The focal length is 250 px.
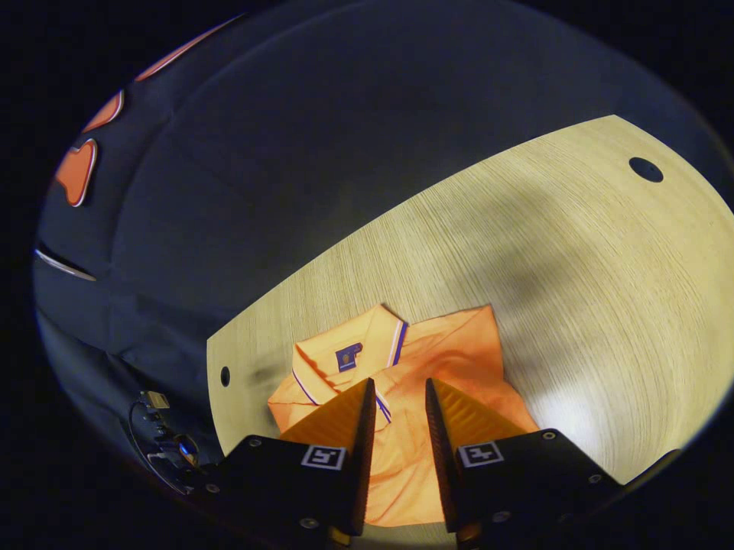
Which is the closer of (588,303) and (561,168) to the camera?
(588,303)

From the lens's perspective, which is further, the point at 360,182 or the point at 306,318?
the point at 306,318

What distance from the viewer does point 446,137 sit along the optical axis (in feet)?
0.728

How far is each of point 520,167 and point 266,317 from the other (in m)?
0.454

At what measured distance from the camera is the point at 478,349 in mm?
180

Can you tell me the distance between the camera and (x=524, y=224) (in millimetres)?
204

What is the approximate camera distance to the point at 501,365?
16.4 cm

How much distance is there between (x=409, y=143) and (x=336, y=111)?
0.292 ft

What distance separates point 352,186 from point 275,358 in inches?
11.49

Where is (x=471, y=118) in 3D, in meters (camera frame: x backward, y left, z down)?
(-0.198, -0.107, -0.196)

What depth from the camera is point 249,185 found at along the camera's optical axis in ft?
0.746

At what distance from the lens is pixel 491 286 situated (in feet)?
0.661

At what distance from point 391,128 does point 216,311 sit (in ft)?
1.601

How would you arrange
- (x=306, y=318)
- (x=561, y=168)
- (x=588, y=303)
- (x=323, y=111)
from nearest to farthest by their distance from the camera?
(x=588, y=303) → (x=323, y=111) → (x=561, y=168) → (x=306, y=318)

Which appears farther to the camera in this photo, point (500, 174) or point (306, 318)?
point (306, 318)

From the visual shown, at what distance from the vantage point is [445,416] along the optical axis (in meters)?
0.091

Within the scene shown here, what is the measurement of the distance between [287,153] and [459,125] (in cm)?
18.5

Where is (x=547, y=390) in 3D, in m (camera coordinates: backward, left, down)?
(-0.131, -0.138, 0.102)

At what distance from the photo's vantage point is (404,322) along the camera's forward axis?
23.7cm

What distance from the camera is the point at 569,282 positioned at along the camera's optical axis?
0.157 meters

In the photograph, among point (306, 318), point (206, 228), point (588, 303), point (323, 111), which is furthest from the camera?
point (306, 318)

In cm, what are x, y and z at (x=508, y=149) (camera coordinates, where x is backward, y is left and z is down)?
(-24.8, -18.4, -19.6)

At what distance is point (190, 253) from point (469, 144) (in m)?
0.401
